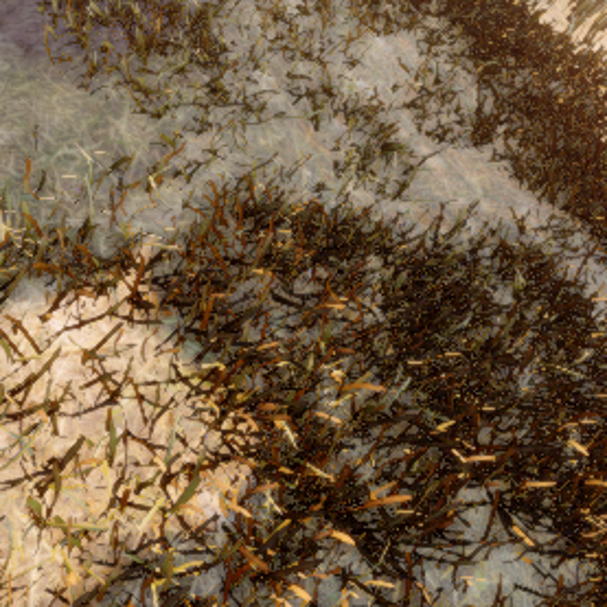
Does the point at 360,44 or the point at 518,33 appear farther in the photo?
the point at 518,33

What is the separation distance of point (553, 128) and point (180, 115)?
5429mm

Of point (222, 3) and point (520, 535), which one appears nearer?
point (520, 535)

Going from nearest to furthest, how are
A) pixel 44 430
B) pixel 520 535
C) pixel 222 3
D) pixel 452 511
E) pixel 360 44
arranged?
1. pixel 44 430
2. pixel 452 511
3. pixel 520 535
4. pixel 222 3
5. pixel 360 44

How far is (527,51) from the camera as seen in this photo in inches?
378

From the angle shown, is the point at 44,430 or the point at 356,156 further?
the point at 356,156

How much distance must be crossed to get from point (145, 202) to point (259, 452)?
1.95 meters

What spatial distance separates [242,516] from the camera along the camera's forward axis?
4028 millimetres

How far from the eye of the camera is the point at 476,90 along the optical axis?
9108 millimetres

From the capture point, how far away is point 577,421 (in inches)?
243

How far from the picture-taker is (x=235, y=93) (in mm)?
6128

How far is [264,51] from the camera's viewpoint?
21.6 ft

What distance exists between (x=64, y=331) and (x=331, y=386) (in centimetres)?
179

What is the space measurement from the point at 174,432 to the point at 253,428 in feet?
1.83

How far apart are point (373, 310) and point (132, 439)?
2565 mm

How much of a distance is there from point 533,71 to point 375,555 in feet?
25.7

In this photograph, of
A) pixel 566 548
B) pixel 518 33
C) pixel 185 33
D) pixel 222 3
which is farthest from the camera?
pixel 518 33

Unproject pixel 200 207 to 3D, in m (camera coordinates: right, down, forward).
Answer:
(-0.77, -0.75, 5.17)

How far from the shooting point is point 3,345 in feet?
11.9

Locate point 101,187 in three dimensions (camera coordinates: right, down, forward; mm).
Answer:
(-1411, -832, 4799)

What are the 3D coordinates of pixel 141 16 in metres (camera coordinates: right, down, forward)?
(-1.52, -2.69, 6.14)

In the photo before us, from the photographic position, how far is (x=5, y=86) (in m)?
4.99

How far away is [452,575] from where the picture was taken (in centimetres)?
470
